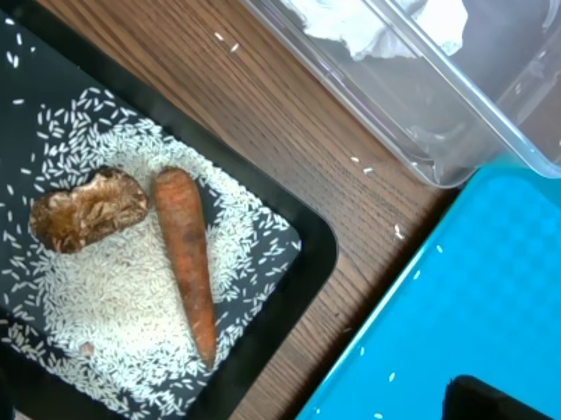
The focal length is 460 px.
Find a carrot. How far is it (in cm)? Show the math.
Location: (176, 194)
Opposite edges: (170, 168), (213, 365)
Size in pixels = √((213 − 170)² + (365 − 168)²) = 202 px
Physical size ≈ 12.4 cm
Depth = focal length × physical size / size in pixels = 460 × 12.4 / 202 = 28.2 cm
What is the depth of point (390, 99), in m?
0.299
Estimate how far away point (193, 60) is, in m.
0.285
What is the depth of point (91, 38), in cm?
27.5
